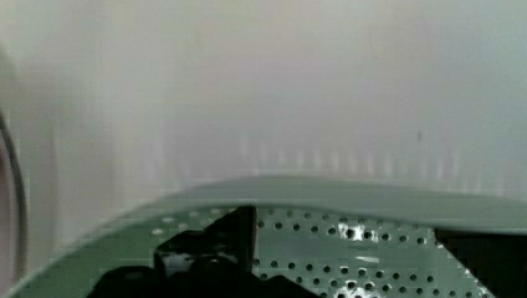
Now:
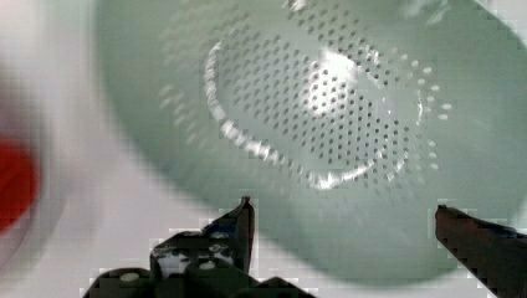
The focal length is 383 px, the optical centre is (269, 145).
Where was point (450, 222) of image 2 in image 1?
moved
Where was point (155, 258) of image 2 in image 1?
on the gripper
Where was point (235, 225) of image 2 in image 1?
on the gripper
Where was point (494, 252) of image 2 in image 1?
on the gripper
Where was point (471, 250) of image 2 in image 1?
on the gripper
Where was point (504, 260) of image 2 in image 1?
on the gripper
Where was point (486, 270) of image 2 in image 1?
on the gripper
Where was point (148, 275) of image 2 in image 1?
on the gripper
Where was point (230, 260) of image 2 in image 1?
on the gripper
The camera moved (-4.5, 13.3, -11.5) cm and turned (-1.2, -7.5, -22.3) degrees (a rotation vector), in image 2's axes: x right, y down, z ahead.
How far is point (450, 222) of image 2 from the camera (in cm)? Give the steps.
In image 1: it moved, so can't triangulate
Estimated depth ≈ 15.4 cm
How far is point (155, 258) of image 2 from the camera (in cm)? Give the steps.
In image 1: it moves with the camera, so can't triangulate
Estimated depth ≈ 10.4 cm
